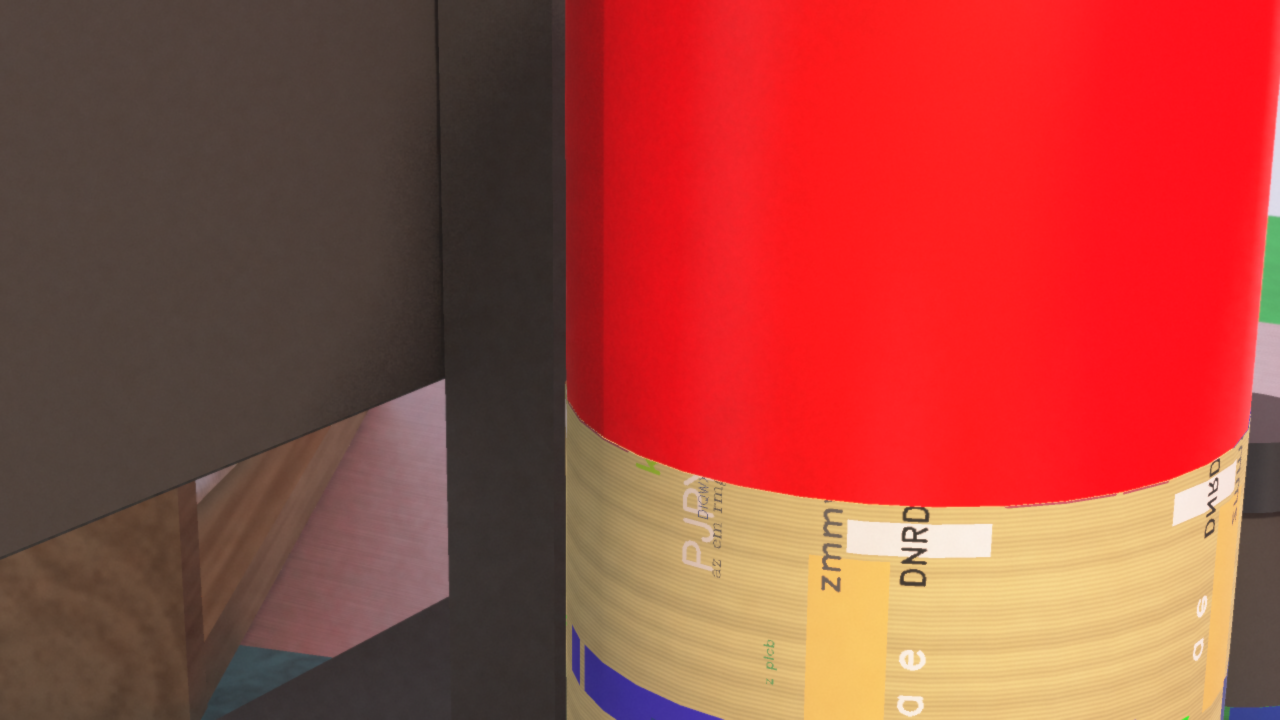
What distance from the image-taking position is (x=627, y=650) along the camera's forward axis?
28.6 cm

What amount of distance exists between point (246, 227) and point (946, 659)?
16.5cm

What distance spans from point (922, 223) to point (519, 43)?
16.9 cm

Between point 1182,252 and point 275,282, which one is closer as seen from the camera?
point 1182,252

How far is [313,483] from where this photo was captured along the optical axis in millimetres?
688

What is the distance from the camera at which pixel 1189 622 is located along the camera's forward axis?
0.918 ft

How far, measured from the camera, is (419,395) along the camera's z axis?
79.6 cm

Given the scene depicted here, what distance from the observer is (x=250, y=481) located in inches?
26.21

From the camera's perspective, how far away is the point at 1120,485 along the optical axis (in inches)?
10.44

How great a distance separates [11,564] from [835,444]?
32.5 centimetres

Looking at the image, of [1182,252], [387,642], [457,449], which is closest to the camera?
[1182,252]

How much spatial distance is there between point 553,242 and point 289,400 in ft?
0.179

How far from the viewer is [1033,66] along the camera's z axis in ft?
0.808

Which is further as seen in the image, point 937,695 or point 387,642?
point 387,642

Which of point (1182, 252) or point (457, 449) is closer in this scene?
point (1182, 252)

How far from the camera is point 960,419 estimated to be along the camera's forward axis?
0.845 ft

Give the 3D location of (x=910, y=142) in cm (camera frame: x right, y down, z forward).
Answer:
(2.9, -2.3, 24.9)

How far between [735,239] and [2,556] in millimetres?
148

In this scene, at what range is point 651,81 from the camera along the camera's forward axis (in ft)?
0.859

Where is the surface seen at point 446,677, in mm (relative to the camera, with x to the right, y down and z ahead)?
(-46, 76, 556)

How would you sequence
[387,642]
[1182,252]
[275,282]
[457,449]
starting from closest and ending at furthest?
[1182,252] → [275,282] → [457,449] → [387,642]

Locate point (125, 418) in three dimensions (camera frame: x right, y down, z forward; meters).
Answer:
(-0.082, 0.009, 0.368)
